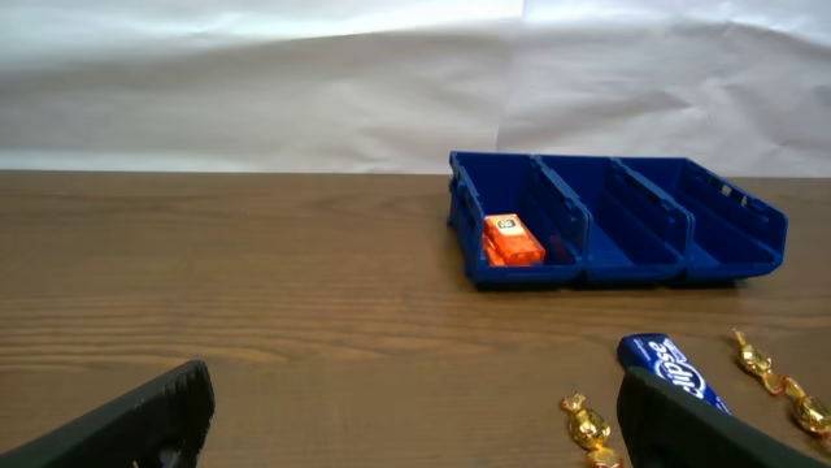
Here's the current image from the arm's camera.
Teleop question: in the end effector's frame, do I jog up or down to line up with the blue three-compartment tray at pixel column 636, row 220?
Down
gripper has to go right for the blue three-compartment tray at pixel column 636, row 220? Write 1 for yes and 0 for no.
1
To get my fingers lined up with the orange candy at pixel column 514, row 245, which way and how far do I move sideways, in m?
0.082 metres to the right
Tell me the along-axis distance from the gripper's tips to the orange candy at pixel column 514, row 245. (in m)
Around 0.279 metres
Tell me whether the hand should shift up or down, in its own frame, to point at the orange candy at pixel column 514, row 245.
Down
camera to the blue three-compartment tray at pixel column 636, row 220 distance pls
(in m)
Around 0.445 metres
